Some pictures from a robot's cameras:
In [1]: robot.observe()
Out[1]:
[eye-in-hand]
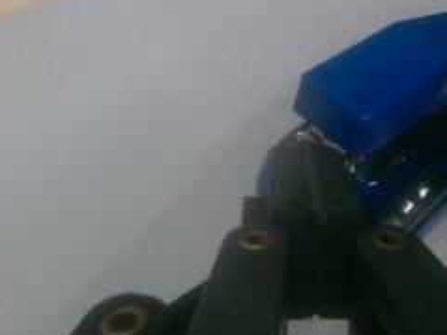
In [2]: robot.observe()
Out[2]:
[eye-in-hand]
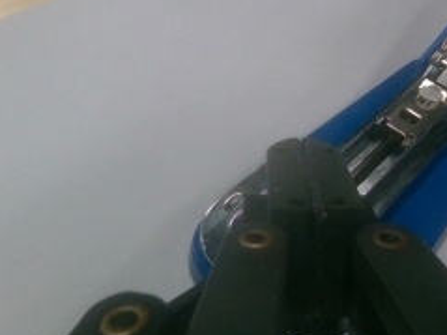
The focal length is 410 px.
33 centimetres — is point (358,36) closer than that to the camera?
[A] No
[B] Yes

[B] Yes

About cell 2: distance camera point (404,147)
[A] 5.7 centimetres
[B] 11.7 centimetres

[B] 11.7 centimetres

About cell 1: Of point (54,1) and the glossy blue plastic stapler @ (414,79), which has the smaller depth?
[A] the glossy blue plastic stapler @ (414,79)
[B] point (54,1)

[A] the glossy blue plastic stapler @ (414,79)

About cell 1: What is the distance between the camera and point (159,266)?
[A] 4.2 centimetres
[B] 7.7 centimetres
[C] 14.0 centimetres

[C] 14.0 centimetres

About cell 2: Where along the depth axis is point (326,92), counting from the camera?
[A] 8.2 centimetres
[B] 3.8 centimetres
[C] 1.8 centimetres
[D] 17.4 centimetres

[D] 17.4 centimetres

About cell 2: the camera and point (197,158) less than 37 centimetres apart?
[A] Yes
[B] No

[A] Yes

